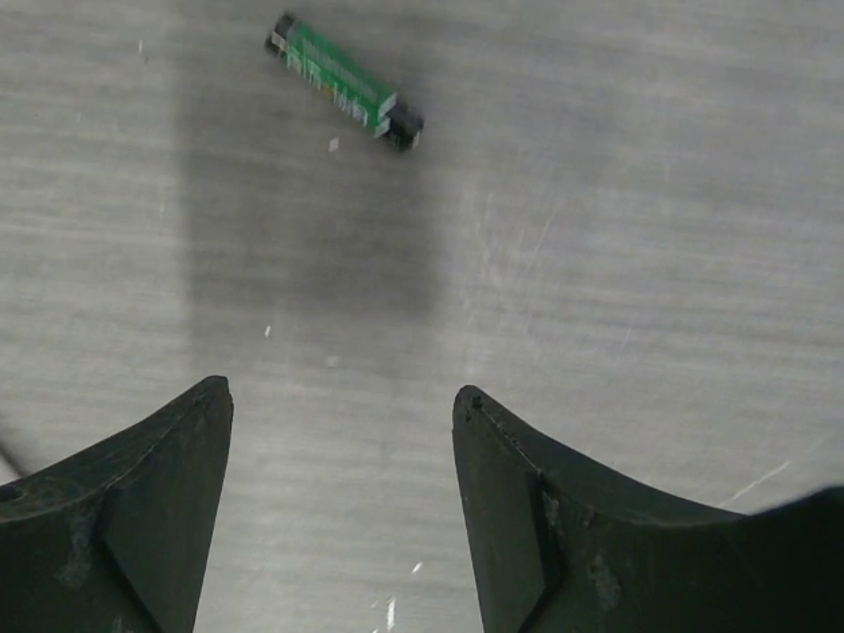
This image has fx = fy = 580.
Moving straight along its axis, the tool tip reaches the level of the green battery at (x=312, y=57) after 0.06 m.
